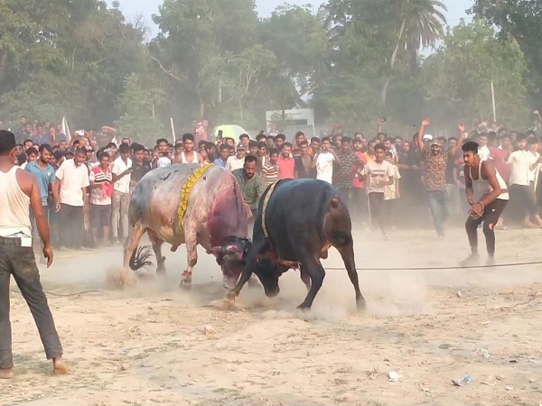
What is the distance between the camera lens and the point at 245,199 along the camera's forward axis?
12.0 metres

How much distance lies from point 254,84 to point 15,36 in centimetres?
1688

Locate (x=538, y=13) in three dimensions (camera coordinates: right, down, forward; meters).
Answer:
(9.66, -6.83, 33.95)

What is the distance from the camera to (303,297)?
1076 cm

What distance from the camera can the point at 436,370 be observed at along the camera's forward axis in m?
7.12

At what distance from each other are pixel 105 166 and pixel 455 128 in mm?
25460

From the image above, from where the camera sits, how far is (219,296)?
1115cm

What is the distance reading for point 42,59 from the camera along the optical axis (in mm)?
37142

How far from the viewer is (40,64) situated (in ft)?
122

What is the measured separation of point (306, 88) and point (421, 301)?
48292mm

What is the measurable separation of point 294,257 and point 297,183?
31.5 inches

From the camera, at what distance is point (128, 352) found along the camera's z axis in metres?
8.16

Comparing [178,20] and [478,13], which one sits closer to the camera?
[478,13]

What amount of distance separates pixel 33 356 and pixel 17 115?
30.0m

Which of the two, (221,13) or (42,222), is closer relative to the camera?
(42,222)

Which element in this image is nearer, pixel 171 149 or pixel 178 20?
pixel 171 149

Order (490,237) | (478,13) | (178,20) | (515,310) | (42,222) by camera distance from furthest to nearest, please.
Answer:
(178,20) > (478,13) > (490,237) > (515,310) > (42,222)

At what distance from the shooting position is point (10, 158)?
743cm

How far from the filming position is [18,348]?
841 cm

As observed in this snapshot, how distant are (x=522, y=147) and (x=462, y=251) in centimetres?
411

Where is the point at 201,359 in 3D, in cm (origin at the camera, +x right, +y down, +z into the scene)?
(-57, 128, 764)

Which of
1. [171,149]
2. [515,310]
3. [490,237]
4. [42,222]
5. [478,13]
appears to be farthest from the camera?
[478,13]

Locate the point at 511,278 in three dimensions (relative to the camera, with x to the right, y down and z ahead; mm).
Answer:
(2989, 937, 11674)
